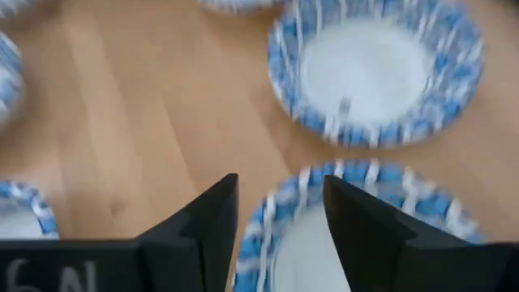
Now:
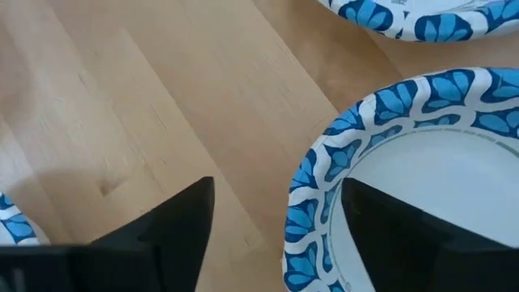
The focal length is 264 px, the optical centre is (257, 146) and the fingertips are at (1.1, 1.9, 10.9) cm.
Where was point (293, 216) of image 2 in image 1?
[244, 246]
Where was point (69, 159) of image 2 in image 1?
[93, 183]
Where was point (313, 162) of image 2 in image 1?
[264, 209]
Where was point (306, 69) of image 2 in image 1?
[278, 146]
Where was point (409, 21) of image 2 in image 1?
[335, 131]
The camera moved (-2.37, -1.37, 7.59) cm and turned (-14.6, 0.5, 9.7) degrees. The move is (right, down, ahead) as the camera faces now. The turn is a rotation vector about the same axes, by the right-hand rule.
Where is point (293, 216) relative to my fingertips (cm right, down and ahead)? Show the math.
Same point in image 1: (244, 246)
Lens distortion: small
Without the rotation = (244, 246) rotated by (14.6, -0.5, -9.7) degrees = (253, 176)
Parallax in x = 253 - 293 = -40 px
Pixels from centre = 253 - 257 = -4 px
Depth = (focal length · move right - pixels from centre · move ahead) / parallax = (264 · (-2.37) - (-4) · 7.59) / (-40) = (-625.68 - (-30.36)) / (-40) = -595.32 / (-40) = 14.9 cm
Right of the camera = (x - centre x) · depth / focal length = (293 - 257) · 14.9 / 264 = 2.0 cm
Down from the camera = (y - centre y) · depth / focal length = (216 - 146) · 14.9 / 264 = 4.0 cm
From the fingertips = (right, down, depth) - fingertips = (2.0, 4.0, 14.9) - (1.1, 1.9, 10.9) = (0.9, 2.1, 4.0) cm
Between the fingers? no
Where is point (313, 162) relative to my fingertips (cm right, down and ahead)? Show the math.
Same point in image 1: (264, 209)
Lens distortion: small
Without the rotation = (264, 209) rotated by (14.6, -0.5, -9.7) degrees = (266, 139)
Parallax in x = 266 - 313 = -47 px
Pixels from centre = 266 - 257 = 9 px
Depth = (focal length · move right - pixels from centre · move ahead) / parallax = (264 · (-2.37) - 9 · 7.59) / (-47) = (-625.68 - 68.31) / (-47) = -693.99 / (-47) = 14.8 cm
Right of the camera = (x - centre x) · depth / focal length = (313 - 257) · 14.8 / 264 = 3.1 cm
Down from the camera = (y - centre y) · depth / focal length = (162 - 146) · 14.8 / 264 = 0.9 cm
From the fingertips = (right, down, depth) - fingertips = (3.1, 0.9, 14.8) - (1.1, 1.9, 10.9) = (2.0, -1.0, 3.9) cm
Between the fingers? no
